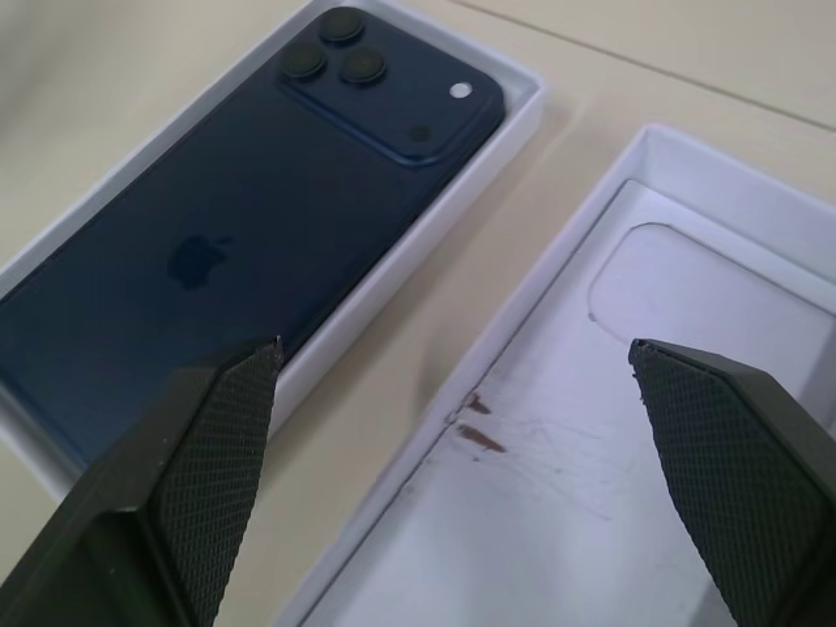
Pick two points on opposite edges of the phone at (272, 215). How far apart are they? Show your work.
Real size ≈ 17.2 cm
Endpoints: (39, 426), (450, 56)
Apparent size = sqrt((450 - 39)^2 + (426 - 56)^2) = 553 px
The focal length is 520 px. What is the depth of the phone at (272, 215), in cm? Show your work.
Depth = focal length * real size / apparent size = 520 * 17.2 / 553 = 16.2 cm
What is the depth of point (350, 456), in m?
0.150
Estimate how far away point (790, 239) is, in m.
0.157
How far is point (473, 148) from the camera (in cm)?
16.8
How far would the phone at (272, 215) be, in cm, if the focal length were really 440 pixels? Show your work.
Depth = focal length * real size / apparent size = 440 * 17.2 / 553 = 13.7 cm
